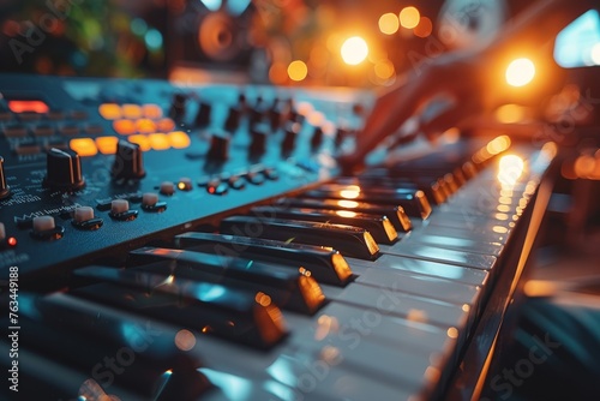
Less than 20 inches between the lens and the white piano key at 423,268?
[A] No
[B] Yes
B
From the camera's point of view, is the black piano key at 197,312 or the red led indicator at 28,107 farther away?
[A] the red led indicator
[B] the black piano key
A
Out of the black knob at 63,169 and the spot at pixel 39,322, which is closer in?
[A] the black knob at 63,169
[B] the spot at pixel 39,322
B
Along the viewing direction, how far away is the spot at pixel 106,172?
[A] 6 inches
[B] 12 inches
B
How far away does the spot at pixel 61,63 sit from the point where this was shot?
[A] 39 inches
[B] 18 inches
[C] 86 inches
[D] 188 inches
B
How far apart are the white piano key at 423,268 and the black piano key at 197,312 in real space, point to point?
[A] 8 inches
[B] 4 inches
B
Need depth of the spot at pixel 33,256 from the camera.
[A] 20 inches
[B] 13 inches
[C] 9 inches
C
